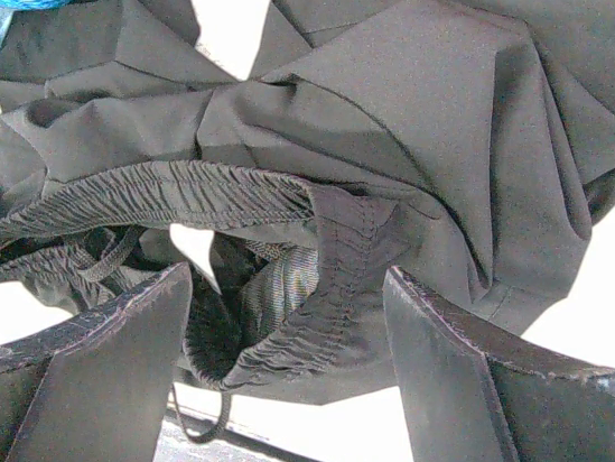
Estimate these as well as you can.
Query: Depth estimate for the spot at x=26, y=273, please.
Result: The camera is 291 millimetres from the spot at x=26, y=273.
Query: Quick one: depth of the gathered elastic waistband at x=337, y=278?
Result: 171 millimetres from the camera.
